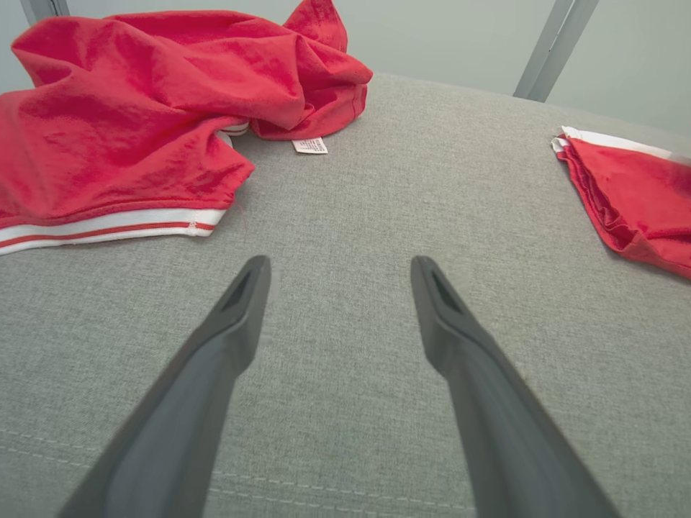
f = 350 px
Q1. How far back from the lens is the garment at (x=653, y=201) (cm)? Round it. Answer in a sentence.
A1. As far as I can tell, the garment at (x=653, y=201) is 27cm from the camera.

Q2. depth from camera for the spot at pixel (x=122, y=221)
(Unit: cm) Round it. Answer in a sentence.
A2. The z-distance from the camera to the spot at pixel (x=122, y=221) is 20cm.

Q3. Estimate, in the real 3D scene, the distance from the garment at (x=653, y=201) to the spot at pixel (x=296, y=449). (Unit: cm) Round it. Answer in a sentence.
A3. Measured in 3D, the distance from the garment at (x=653, y=201) to the spot at pixel (x=296, y=449) is 31cm.

